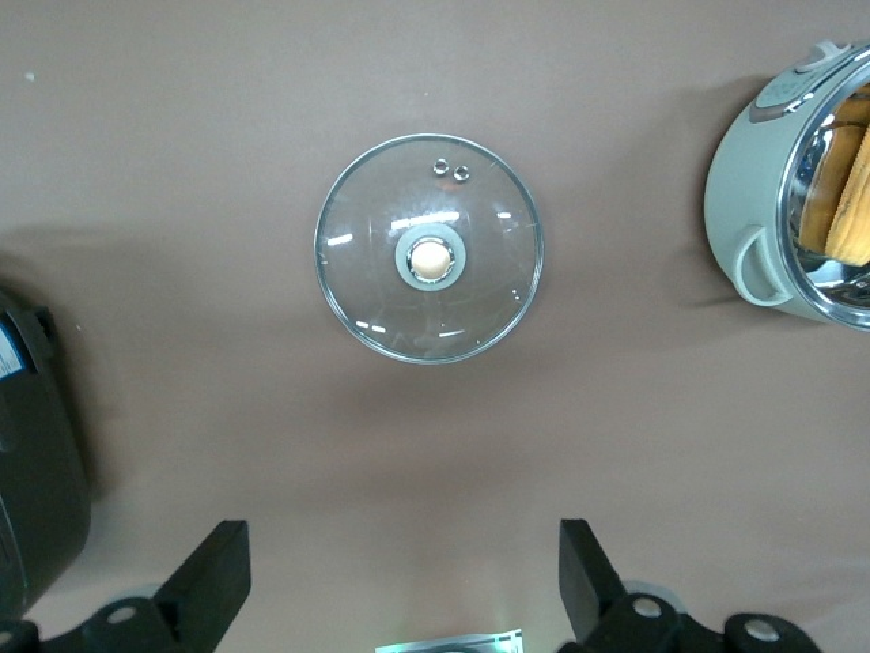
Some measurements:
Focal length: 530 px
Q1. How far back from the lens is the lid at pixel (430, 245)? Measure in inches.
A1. about 19.8 inches

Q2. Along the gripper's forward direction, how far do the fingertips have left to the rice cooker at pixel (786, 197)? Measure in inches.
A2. about 11.0 inches

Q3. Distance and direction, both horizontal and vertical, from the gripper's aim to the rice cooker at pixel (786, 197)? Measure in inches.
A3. right: 11.6 inches and up: 5.9 inches

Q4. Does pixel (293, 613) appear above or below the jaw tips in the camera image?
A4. below

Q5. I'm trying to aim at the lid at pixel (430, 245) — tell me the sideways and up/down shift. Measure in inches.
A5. right: 0.0 inches and up: 4.5 inches

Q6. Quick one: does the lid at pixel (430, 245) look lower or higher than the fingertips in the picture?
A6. higher

